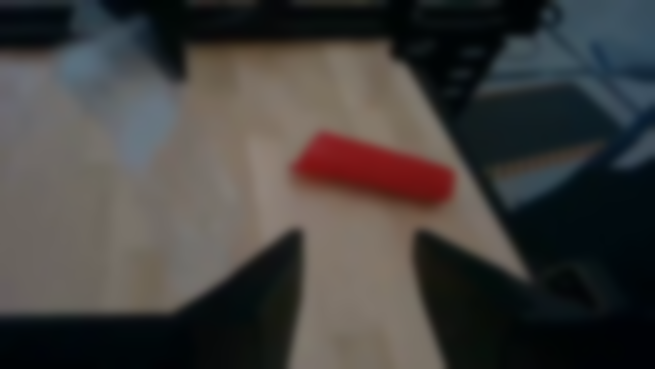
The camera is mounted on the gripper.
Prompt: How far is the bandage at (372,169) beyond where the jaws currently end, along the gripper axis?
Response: 8.8 in

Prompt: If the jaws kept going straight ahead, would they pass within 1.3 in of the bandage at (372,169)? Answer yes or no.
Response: no

